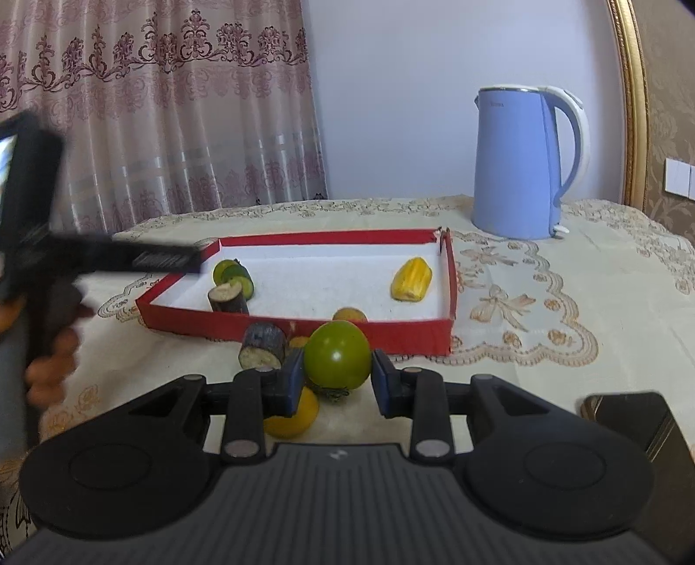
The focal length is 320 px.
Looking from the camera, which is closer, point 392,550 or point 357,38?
point 392,550

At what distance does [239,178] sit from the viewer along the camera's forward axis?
3.820 ft

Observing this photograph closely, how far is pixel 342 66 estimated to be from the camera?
1.162 meters

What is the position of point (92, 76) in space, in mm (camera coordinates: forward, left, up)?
(640, 814, 660)

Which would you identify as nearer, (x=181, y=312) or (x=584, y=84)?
(x=181, y=312)

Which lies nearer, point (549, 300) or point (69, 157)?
point (549, 300)

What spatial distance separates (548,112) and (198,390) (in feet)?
1.686

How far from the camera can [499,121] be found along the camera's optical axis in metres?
0.398

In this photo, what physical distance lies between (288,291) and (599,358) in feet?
1.045

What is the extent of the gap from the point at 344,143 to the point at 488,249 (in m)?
1.101

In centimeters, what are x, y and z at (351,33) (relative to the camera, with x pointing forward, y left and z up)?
(106.1, -2.7, 102.5)

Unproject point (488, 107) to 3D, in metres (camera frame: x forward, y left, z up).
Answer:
(0.407, -0.214, 0.261)

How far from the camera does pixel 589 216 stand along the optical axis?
510 millimetres

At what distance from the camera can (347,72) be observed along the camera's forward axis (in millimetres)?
1164

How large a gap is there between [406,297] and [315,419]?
0.155 metres

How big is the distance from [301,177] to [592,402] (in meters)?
1.448

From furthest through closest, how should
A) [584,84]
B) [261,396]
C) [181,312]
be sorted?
[584,84]
[181,312]
[261,396]

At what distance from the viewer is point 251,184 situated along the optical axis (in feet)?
4.145

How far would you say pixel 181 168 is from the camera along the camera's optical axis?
1.031 metres

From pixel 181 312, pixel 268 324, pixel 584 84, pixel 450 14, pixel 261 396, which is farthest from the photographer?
pixel 450 14

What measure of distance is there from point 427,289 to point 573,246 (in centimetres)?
26.7

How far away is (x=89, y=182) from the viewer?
743 mm

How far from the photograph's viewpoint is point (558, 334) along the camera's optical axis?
0.794ft
